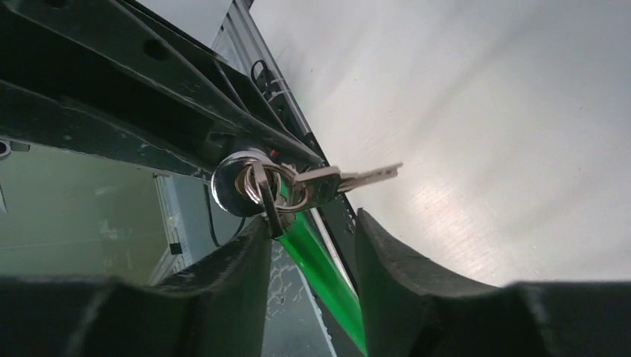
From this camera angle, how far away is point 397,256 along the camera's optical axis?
91mm

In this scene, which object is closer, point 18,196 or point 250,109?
point 250,109

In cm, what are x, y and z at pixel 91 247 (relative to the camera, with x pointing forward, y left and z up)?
(177.7, 127.1, -38.4)

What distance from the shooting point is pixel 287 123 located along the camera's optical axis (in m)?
0.484

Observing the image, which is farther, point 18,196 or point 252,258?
point 18,196

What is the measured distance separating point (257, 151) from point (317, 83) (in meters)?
0.338

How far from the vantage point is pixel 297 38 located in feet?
1.589

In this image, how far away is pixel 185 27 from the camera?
636 mm

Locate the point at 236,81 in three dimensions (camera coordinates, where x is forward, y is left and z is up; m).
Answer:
(0.180, 0.046, 0.055)

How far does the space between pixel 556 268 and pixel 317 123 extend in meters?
0.310

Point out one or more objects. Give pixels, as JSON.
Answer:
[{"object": "spare key", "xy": [357, 177]}, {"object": "green cable", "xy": [320, 268]}]

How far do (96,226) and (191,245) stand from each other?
1411mm

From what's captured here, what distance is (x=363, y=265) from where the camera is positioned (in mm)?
117

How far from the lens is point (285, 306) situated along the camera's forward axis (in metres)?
0.476

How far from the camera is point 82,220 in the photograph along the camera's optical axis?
173.0cm

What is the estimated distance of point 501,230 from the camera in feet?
0.897

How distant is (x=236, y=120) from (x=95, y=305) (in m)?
0.109

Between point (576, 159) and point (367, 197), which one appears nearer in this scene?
point (576, 159)
